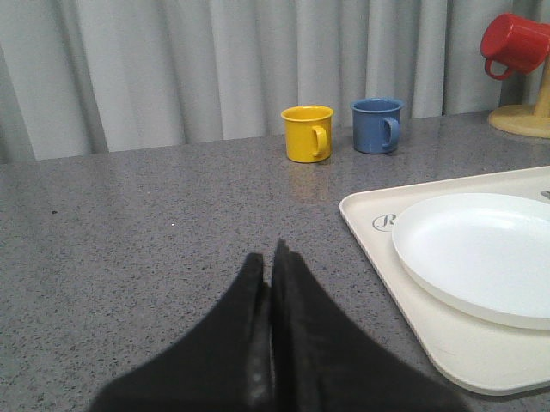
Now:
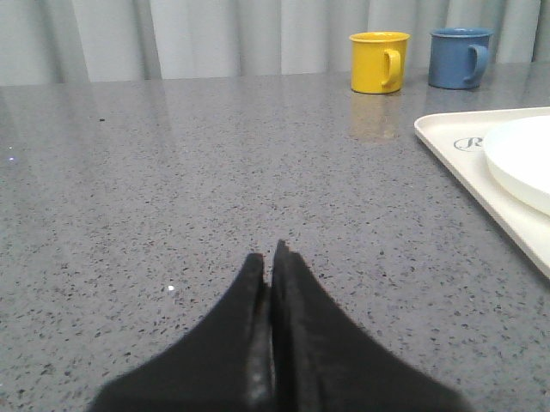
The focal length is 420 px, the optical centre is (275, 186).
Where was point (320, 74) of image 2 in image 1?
[259, 137]
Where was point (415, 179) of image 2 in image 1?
[341, 267]
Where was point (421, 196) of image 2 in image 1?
[345, 286]
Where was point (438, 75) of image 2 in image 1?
[361, 143]
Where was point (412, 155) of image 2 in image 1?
[338, 239]
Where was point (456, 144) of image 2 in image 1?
[374, 223]
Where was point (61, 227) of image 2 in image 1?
[31, 352]
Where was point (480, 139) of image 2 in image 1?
[394, 216]
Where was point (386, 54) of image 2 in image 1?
[314, 131]
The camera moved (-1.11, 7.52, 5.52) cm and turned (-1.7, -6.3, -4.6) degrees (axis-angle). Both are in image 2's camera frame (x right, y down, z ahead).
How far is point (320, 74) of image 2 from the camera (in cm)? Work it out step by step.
In image 1: (259, 137)
Lens distortion: small
Corrected for the turn = (259, 137) rotated by (1.7, 6.3, 4.6) degrees = (310, 125)
Disparity in y = 125 - 74 = 51 px
Pixels from centre = 125 - 186 = -61 px
Depth = (focal length · move down - pixels from centre · move ahead) / disparity = (420 · 7.52 - (-61) · 5.52) / 51 = (3158.4 - (-336.72)) / 51 = 3495.12 / 51 = 68.5 cm
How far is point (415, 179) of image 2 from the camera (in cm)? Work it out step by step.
In image 1: (341, 267)
Lens distortion: small
Corrected for the turn = (341, 267) rotated by (1.7, 6.3, 4.6) degrees = (382, 263)
Disparity in y = 263 - 179 = 84 px
Pixels from centre = 263 - 186 = 77 px
Depth = (focal length · move down - pixels from centre · move ahead) / disparity = (420 · 7.52 - 77 · 5.52) / 84 = (3158.4 - 425.04) / 84 = 2733.36 / 84 = 32.5 cm
